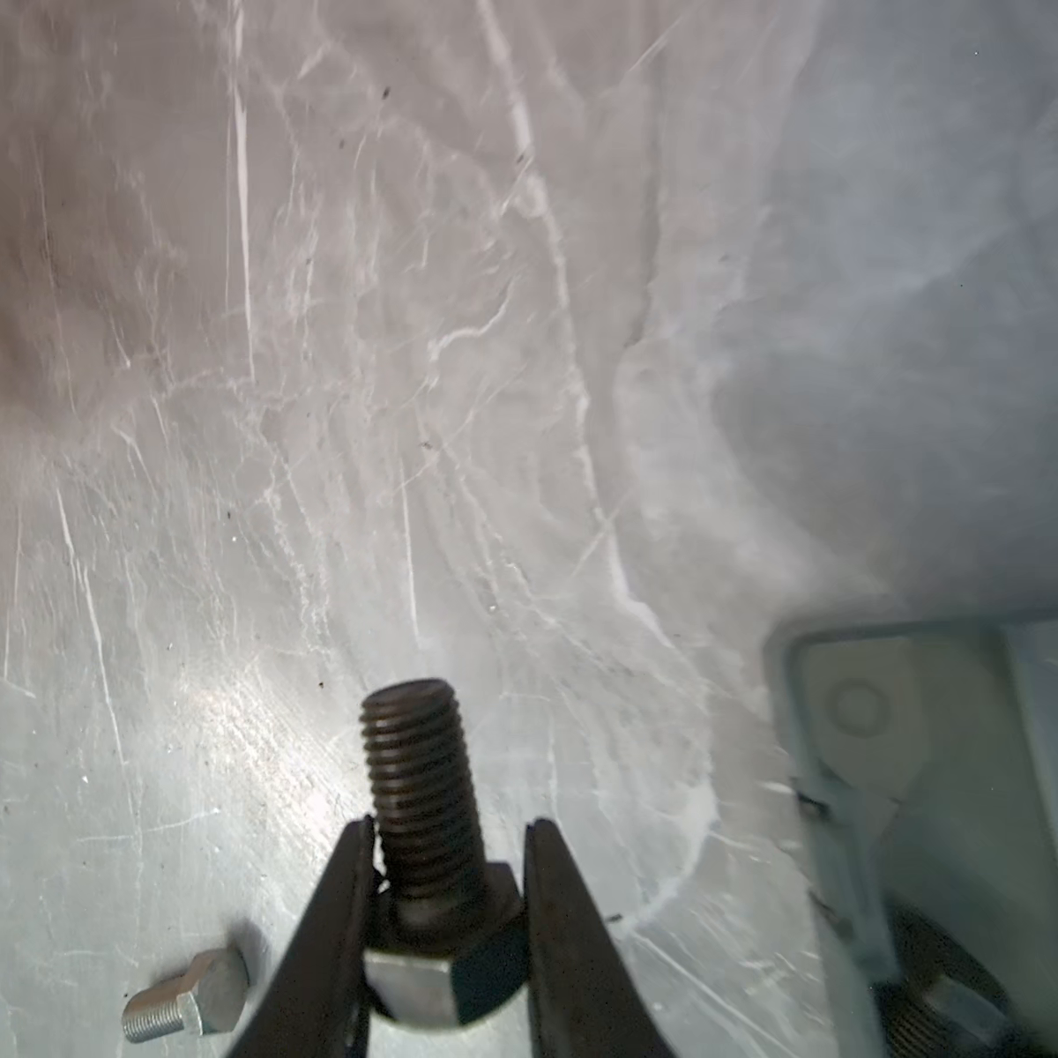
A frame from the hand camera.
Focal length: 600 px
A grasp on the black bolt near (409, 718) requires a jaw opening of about 14 millimetres.
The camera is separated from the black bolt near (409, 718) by 85 millimetres.
